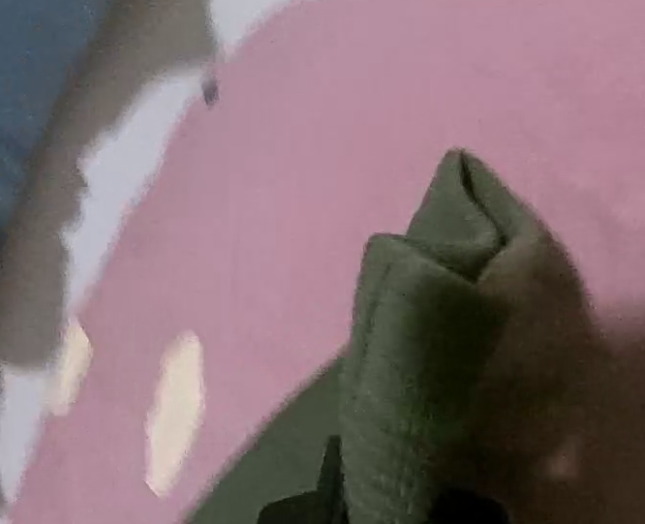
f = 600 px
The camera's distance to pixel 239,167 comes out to 45.1 centimetres.
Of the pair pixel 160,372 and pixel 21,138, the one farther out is pixel 21,138.
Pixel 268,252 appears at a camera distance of 33.9 centimetres.
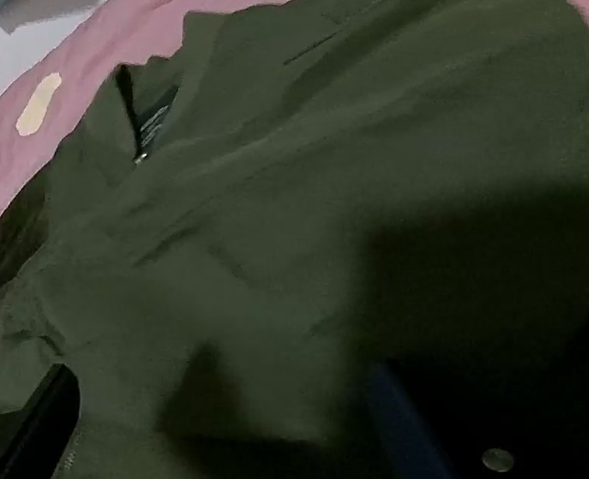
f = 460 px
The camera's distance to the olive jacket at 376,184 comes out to 14.8 centimetres.
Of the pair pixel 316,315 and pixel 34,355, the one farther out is pixel 34,355.
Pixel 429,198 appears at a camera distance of 13.5 centimetres.
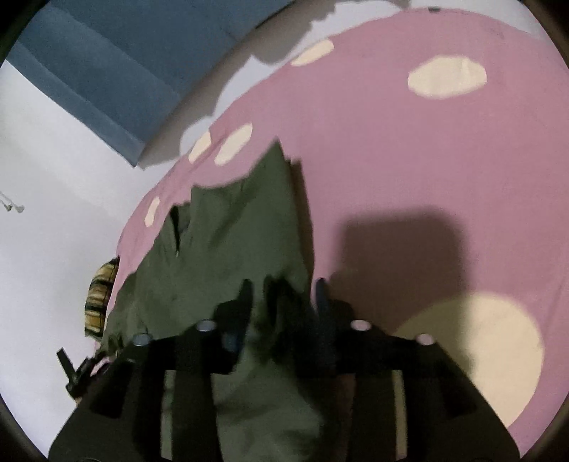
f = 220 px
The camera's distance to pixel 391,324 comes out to 11.1 centimetres.
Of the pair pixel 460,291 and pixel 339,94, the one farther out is pixel 339,94.
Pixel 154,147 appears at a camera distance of 80.6 centimetres.
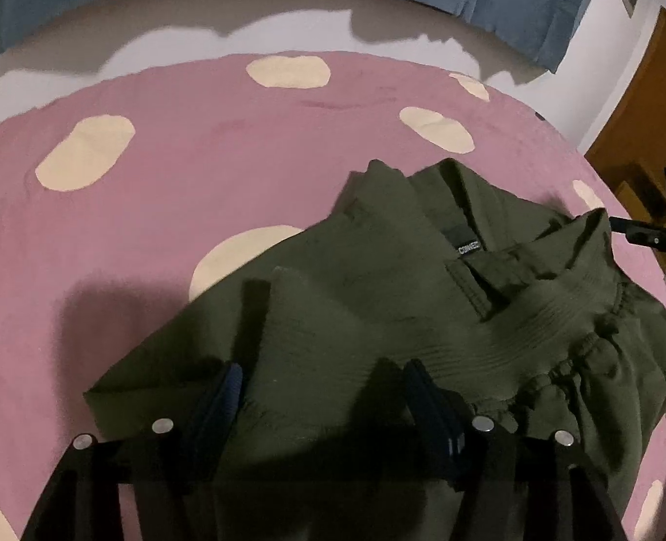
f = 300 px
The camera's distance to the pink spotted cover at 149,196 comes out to 18.2 centimetres.
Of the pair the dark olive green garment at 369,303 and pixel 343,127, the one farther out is pixel 343,127.
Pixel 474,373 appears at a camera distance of 13.5 centimetres.
